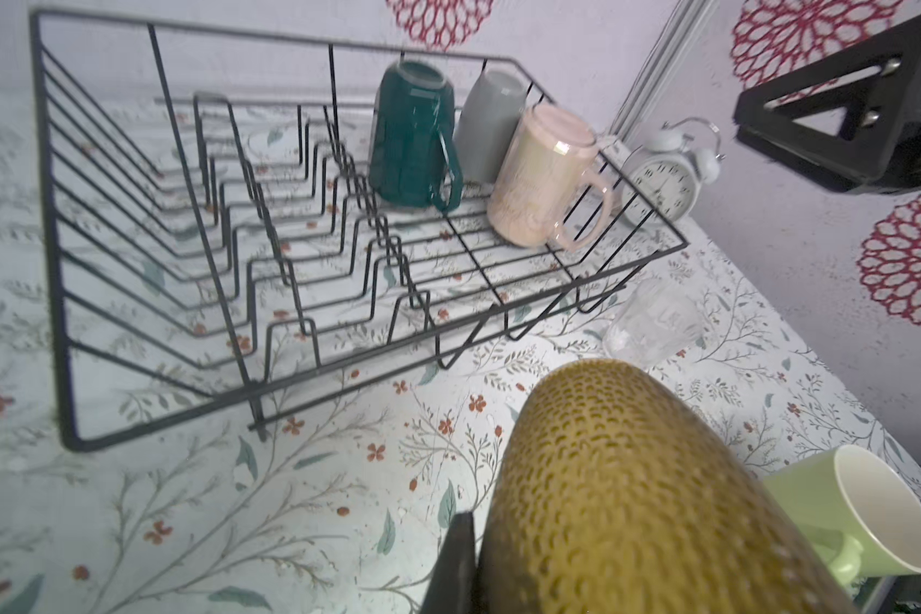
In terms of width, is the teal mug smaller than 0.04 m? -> No
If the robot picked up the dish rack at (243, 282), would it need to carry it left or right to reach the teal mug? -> right
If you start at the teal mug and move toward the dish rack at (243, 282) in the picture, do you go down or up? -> down
